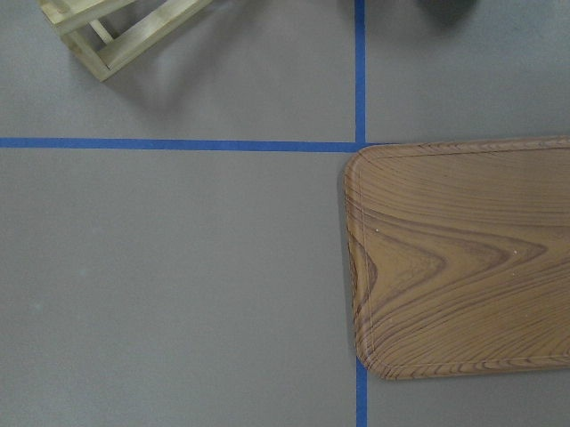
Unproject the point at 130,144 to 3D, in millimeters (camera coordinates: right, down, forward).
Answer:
(-151, -70, 404)

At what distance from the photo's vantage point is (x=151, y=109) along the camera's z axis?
0.408 m

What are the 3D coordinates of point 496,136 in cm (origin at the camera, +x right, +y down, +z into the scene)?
(20.7, -7.8, 40.6)

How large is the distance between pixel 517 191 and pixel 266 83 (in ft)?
0.858

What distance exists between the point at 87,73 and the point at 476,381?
0.478 m

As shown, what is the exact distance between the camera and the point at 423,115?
40.8cm

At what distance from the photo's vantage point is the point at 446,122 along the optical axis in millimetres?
407

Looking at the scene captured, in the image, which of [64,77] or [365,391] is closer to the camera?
[365,391]

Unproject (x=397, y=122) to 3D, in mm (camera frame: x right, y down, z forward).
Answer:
(110, -92, 408)

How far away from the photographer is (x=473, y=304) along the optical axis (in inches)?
14.96

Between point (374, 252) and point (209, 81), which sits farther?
point (209, 81)

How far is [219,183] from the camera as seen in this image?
402 mm

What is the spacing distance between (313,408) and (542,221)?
276mm

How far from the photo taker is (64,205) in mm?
399

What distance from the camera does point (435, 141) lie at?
0.405 m

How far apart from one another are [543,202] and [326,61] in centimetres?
24.8

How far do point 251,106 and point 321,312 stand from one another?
0.694 ft

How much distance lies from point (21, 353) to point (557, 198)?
0.524m

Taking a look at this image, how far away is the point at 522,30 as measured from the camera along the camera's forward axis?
0.416 m

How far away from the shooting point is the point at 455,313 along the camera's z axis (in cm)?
37.9
